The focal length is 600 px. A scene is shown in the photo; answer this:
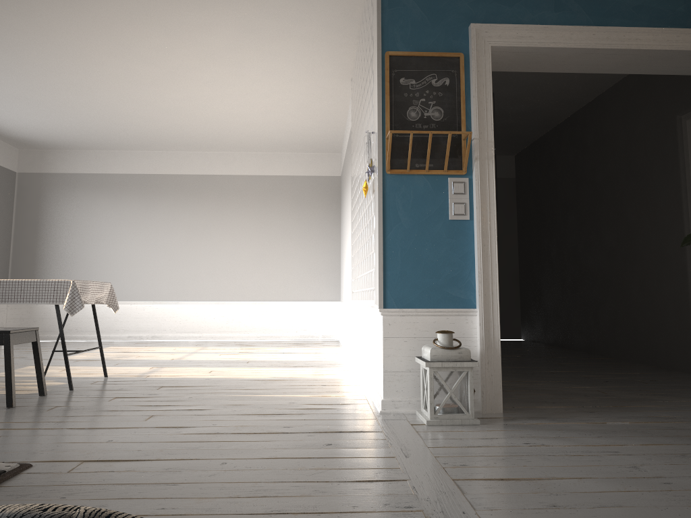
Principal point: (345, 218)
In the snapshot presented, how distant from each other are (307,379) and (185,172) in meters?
5.66

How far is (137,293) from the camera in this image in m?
9.32

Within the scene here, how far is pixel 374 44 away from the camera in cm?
391

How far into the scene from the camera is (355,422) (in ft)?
10.4

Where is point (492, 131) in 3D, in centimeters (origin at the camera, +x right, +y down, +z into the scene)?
(90, -53, 367)

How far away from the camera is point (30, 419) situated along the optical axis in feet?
10.6

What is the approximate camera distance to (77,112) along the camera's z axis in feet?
25.1

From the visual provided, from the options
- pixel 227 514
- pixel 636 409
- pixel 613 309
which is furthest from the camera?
pixel 613 309

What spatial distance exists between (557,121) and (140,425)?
6.70 metres

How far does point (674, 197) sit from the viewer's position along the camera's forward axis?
18.0 ft

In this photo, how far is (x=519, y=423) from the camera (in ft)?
10.3

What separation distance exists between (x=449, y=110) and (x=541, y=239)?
5.55m

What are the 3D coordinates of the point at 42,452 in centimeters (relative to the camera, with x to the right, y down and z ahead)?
(-129, 100, 254)

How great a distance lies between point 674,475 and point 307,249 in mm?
7544

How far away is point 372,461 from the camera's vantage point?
2419mm

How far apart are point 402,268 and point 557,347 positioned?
5373 millimetres

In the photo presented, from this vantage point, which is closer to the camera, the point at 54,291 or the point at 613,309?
the point at 54,291

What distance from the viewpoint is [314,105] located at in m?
7.33

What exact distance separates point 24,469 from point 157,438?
0.63 meters

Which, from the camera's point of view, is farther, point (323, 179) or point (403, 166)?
point (323, 179)

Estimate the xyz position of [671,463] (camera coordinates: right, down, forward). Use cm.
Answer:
(131, 99, 241)

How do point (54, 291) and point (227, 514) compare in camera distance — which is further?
point (54, 291)

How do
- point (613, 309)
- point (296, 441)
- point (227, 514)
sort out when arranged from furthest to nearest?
point (613, 309) > point (296, 441) > point (227, 514)
